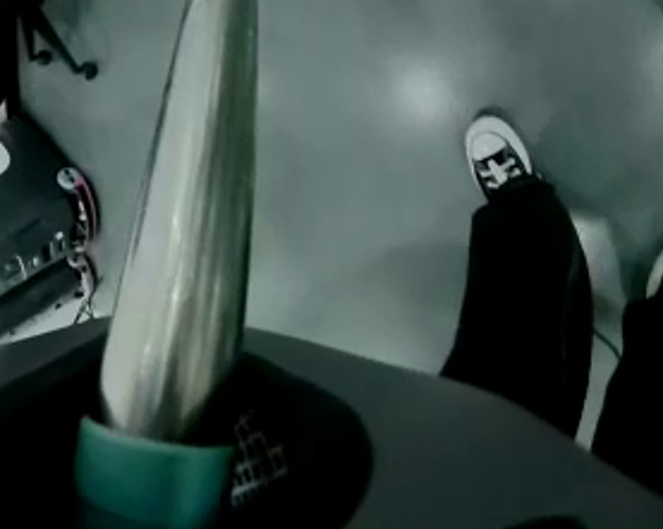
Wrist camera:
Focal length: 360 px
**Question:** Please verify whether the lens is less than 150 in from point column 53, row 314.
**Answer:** Yes.

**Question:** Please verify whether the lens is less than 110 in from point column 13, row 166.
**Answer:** Yes.

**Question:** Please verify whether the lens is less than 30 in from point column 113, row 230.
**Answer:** No.

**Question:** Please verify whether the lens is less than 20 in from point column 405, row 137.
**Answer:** No.

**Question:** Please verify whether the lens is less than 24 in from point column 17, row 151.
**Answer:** No.

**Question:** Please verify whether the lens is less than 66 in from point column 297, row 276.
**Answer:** Yes.

